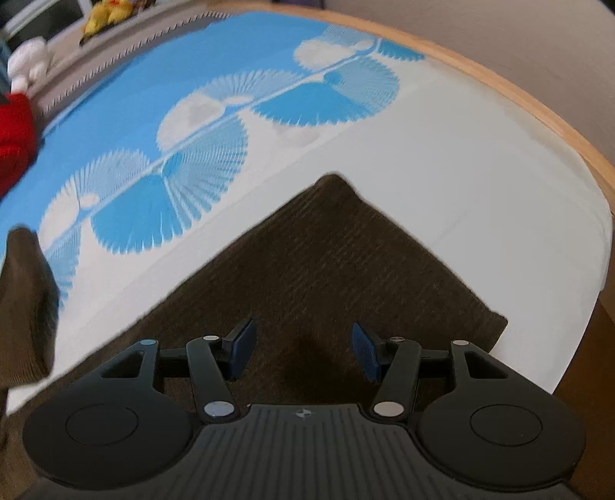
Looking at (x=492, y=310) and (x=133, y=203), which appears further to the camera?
(x=133, y=203)

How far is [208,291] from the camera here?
0.801ft

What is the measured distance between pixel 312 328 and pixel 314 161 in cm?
19.0

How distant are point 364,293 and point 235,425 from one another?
19.2cm

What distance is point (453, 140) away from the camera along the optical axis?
0.308 meters

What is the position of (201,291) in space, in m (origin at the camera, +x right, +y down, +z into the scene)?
(-0.094, 0.029, 0.244)

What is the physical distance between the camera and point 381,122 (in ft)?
1.100

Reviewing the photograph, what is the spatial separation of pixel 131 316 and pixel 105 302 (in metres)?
0.047

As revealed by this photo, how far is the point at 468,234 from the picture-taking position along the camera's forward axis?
0.815 feet

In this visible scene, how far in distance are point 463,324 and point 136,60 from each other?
106.3 cm

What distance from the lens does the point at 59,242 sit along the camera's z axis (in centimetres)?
31.2

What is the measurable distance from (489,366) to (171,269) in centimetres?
27.7

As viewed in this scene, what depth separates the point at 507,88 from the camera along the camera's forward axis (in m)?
0.307

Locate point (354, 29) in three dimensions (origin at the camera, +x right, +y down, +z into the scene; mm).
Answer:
(99, -475, 448)

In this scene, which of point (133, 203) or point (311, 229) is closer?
point (311, 229)

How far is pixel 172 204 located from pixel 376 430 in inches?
12.84

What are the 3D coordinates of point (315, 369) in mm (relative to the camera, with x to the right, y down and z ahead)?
(7, 85, 210)

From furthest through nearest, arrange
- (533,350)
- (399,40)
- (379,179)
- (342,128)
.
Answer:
(399,40)
(342,128)
(379,179)
(533,350)

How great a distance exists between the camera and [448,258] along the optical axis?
0.240 metres

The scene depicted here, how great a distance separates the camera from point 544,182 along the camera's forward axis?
0.263m

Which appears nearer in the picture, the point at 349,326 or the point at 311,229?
the point at 349,326

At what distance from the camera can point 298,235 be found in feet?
0.858

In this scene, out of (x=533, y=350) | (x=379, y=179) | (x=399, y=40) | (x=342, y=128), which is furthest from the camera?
(x=399, y=40)
